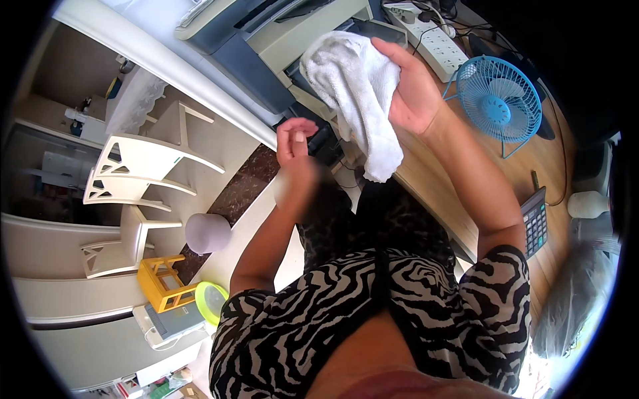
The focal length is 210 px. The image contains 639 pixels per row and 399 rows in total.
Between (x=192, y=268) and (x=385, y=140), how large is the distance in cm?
178.4

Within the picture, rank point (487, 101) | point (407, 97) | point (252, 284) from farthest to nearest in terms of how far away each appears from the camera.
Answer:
point (252, 284)
point (487, 101)
point (407, 97)

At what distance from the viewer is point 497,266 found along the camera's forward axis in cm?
16.9

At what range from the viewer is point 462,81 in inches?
9.89

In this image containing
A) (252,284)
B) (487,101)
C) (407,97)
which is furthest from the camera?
(252,284)

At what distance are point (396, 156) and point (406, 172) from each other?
0.12 metres

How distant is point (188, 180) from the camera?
1.53 m

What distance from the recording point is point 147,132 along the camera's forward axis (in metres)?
1.24

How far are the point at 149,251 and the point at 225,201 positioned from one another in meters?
1.25

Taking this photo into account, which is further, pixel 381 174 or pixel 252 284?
pixel 252 284

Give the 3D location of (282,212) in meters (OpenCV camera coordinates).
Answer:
(-0.056, 0.036, 0.369)

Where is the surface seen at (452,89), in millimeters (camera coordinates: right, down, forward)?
(288, -213, 309)

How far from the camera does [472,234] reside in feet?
1.01

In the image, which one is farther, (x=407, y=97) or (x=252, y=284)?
(x=252, y=284)

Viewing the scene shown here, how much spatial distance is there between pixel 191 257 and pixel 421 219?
169.6cm

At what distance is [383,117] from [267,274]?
0.36m

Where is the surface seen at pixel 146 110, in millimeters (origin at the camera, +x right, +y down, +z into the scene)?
(-1405, -701, 1201)

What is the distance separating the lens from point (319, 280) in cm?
29.4

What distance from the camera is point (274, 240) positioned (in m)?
0.38

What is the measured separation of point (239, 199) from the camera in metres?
1.36

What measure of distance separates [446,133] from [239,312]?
0.36 m

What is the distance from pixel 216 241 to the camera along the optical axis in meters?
1.19
